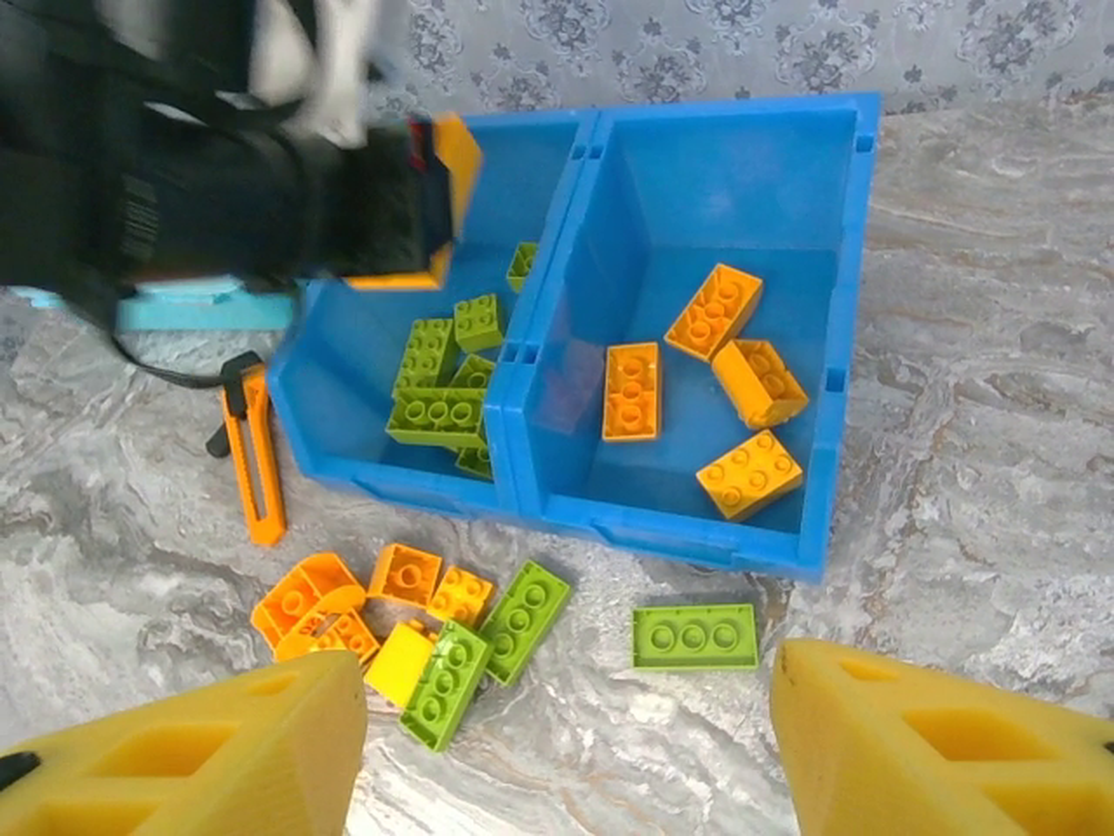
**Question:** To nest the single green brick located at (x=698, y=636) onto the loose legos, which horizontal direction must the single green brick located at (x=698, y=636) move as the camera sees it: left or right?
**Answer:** left

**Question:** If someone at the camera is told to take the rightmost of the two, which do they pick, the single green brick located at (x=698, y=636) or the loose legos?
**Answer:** the single green brick

